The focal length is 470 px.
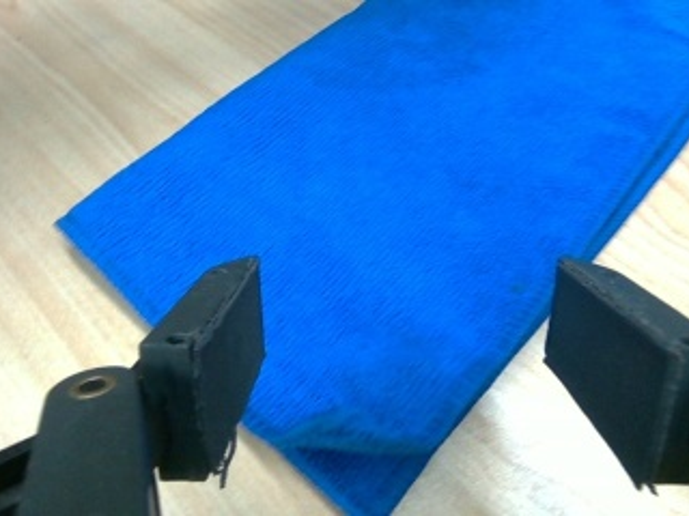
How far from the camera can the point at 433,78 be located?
0.204 metres

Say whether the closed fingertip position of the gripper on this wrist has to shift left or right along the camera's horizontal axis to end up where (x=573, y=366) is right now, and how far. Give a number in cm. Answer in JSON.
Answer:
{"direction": "right", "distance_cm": 3.0}

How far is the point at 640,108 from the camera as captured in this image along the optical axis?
0.618ft

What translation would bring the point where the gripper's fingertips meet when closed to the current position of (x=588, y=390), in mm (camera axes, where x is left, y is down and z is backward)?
(-31, 18, 29)

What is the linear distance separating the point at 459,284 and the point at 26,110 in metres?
0.201

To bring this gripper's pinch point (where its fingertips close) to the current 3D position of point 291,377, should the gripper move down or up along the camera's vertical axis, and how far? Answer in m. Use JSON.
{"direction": "down", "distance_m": 0.030}

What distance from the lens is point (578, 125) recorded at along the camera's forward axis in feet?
0.610

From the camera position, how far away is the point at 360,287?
0.158 metres

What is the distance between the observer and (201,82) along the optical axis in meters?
0.214

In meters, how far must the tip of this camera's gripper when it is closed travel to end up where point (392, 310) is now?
0.043

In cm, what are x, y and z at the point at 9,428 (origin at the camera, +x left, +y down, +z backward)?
(10.1, 5.2, -14.5)

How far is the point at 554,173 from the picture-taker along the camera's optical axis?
17.6 cm

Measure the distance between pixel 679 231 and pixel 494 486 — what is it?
114 millimetres

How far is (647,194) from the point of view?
17.1 cm

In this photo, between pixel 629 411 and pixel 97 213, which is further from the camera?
pixel 97 213

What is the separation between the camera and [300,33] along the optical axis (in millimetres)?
227

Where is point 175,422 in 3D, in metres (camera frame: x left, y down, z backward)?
(0.024, 0.024, -0.068)

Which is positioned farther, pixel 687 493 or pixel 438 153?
pixel 438 153

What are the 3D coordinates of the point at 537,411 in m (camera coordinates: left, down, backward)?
(-0.057, 0.046, -0.137)

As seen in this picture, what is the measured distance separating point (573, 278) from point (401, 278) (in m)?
0.076

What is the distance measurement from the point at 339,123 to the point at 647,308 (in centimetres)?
14.6

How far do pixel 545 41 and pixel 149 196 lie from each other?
0.610 ft

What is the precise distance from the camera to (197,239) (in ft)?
0.553

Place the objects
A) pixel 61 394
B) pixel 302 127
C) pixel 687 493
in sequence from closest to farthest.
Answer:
pixel 61 394 < pixel 687 493 < pixel 302 127

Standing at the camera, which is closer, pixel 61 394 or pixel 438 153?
pixel 61 394

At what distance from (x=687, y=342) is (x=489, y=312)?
3.43 inches

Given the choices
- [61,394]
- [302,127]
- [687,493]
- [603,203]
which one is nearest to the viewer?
[61,394]
